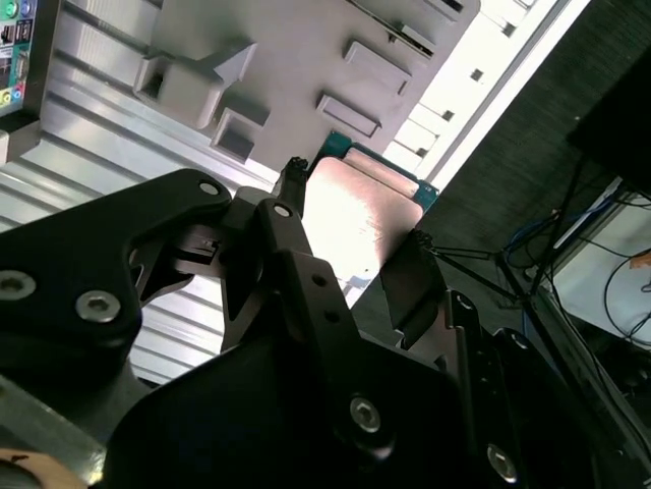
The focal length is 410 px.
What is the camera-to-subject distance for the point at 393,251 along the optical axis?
0.153m

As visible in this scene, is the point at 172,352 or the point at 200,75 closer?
the point at 200,75

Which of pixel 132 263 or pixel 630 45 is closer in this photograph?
pixel 132 263

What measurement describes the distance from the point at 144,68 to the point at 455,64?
24.9cm

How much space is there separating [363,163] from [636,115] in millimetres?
1351

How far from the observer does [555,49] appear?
1.074m

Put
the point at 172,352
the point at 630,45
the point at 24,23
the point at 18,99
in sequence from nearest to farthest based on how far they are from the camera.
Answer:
1. the point at 24,23
2. the point at 18,99
3. the point at 172,352
4. the point at 630,45

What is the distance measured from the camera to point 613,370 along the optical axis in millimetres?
1670

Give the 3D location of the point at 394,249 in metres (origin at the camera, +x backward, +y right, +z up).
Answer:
(-0.152, 0.026, -0.002)

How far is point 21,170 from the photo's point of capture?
0.399 meters

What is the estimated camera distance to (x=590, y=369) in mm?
1070

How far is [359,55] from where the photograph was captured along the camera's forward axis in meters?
0.320

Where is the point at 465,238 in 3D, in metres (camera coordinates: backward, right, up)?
(-1.411, 0.495, 0.013)

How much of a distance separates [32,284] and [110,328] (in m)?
0.013

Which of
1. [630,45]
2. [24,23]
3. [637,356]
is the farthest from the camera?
[637,356]

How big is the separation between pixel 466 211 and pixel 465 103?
105.7 centimetres

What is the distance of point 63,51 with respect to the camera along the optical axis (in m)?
0.339

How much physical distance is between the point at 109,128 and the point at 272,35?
0.178 meters

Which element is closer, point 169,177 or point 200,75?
point 169,177

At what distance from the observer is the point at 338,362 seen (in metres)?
0.068

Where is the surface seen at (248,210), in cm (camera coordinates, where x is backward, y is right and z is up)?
(-11.1, -2.1, 0.9)

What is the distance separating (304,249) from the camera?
0.319 ft

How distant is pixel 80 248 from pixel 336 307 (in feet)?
0.157
